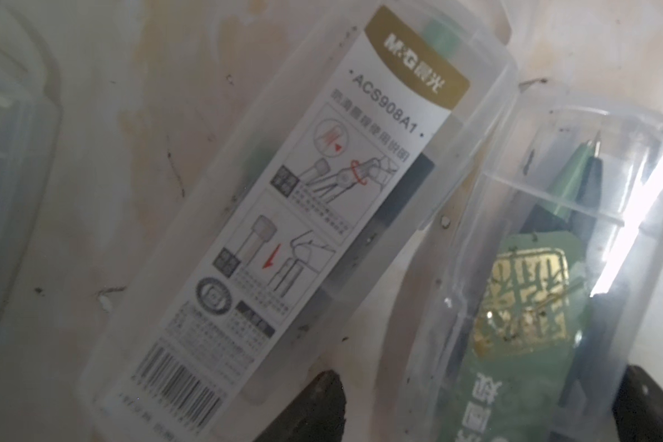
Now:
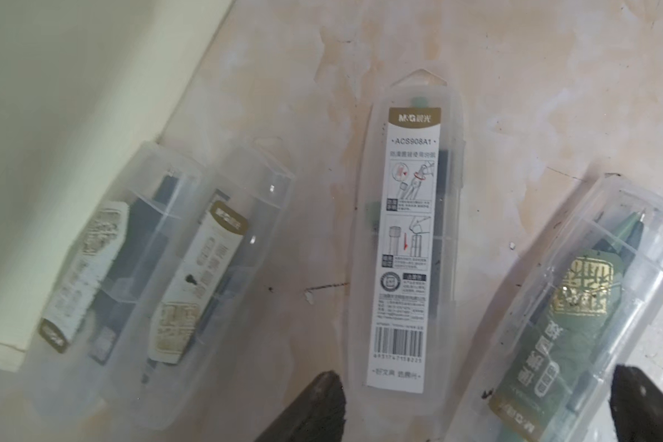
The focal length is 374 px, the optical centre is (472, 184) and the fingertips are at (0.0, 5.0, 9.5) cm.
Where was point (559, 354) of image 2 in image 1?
[504, 424]
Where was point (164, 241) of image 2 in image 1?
out of view
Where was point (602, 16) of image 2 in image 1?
out of view
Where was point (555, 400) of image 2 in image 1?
out of view
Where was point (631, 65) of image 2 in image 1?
out of view
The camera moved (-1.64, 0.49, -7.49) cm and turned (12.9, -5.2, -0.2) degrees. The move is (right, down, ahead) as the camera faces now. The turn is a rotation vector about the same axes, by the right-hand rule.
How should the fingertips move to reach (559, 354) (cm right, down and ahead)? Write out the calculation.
Match in image 1: (504, 424)
Lens distortion: small
With the camera's turn undone = (504, 424) rotated by (-12.9, 5.2, 0.2) degrees = (548, 571)
Disparity in y = 571 − 354 = 217 px
Pixels from centre = 571 − 184 = 387 px
Depth = (focal length × move down − pixels from centre × move ahead) ÷ disparity = (374 × 0.49 − 387 × (-7.49)) ÷ 217 = (183.26 − (-2898.63)) ÷ 217 = 3081.89 ÷ 217 = 14.2 cm
Right of the camera ≈ 3.3 cm
Down from the camera ≈ 6.1 cm
From the fingertips = (right, down, depth) − fingertips = (3.3, 6.1, 14.2) − (0.0, 5.0, 9.5) = (3.3, 1.1, 4.7) cm
Between the fingers? no
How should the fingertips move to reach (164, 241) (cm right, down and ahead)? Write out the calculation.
Match in image 1: out of view, so can't triangulate
Depth ≈ 18.4 cm
Right of the camera = (x − centre x) × depth ÷ focal length = (164 − 472) × 18.4 ÷ 374 = -15.2 cm
Down from the camera = (y − centre y) × depth ÷ focal length = (241 − 184) × 18.4 ÷ 374 = 2.8 cm
From the fingertips = (right, down, depth) − fingertips = (-15.2, 2.8, 18.4) − (0.0, 5.0, 9.5) = (-15.2, -2.2, 8.9) cm
Between the fingers? no
